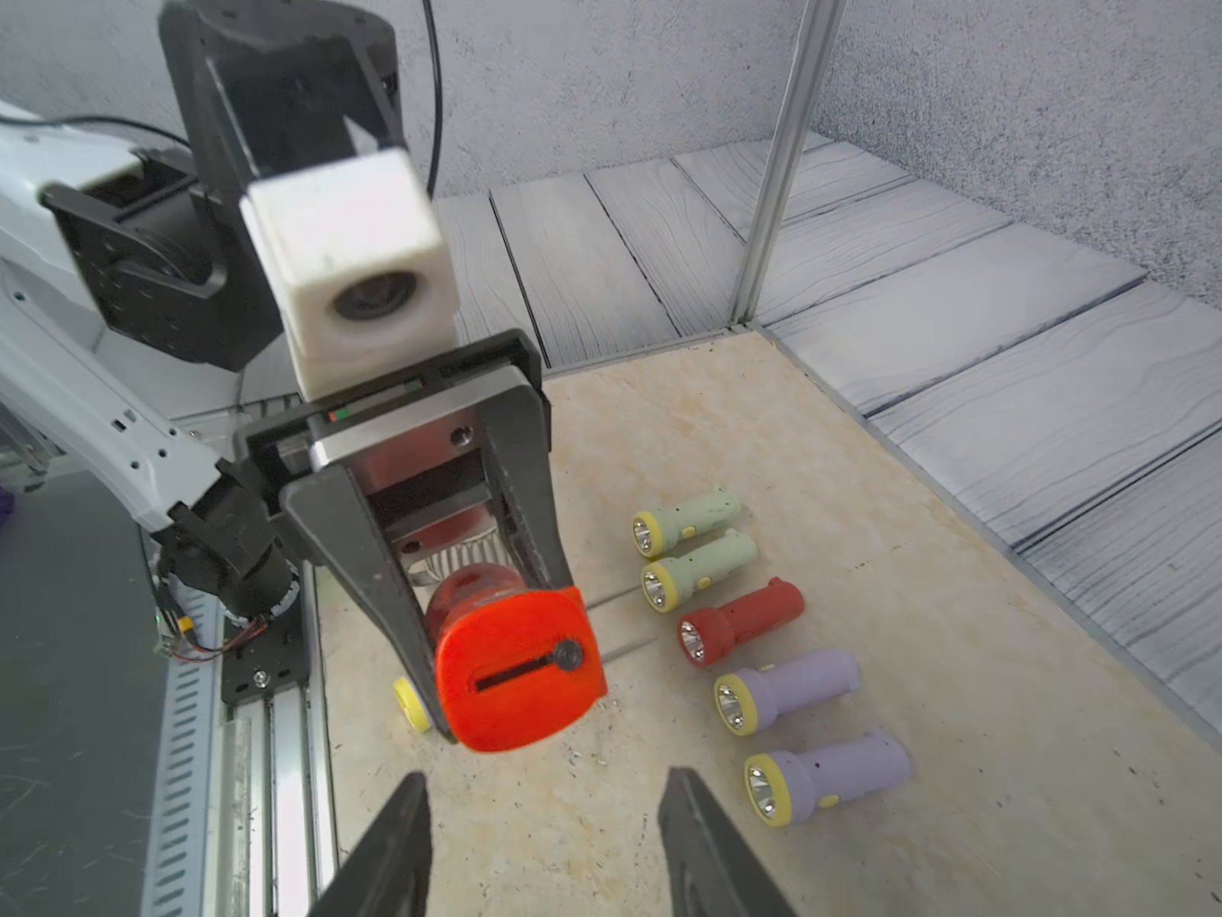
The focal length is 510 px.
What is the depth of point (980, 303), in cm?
56.4
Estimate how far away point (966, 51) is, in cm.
52.1
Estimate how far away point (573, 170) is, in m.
0.642
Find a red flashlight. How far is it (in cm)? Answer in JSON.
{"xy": [712, 628], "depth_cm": 45.4}
